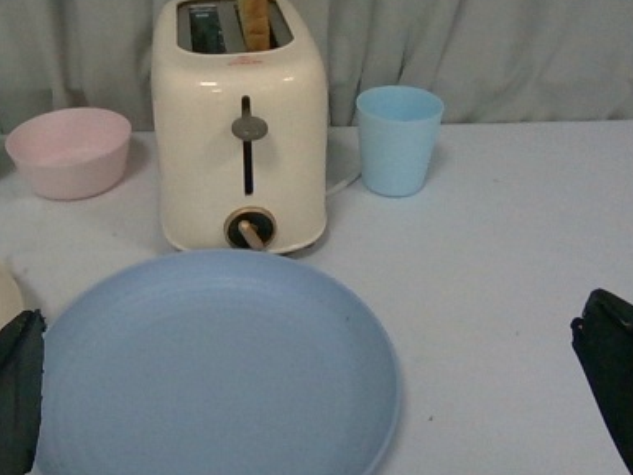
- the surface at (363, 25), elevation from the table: 4.7 inches
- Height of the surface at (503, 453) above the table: 0.0 inches
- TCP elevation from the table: 10.3 inches
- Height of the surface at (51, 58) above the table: 3.9 inches
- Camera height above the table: 13.1 inches
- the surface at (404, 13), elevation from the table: 5.3 inches
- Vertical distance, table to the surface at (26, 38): 4.7 inches
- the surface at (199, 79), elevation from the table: 6.1 inches
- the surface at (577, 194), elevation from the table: 0.0 inches
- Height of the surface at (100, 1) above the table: 6.2 inches
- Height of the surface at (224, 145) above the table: 4.4 inches
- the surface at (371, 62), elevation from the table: 3.3 inches
